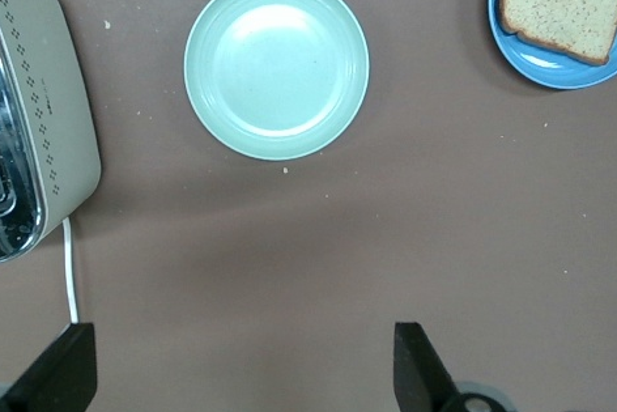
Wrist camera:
If this picture were projected onto a translucent screen, which side would the toaster be on for someone watching from behind it: left or right?
A: left B: right
Answer: B
If the image were cropped to keep only x >= width / 2, would the toaster be cut out?
A: yes B: no
Answer: A
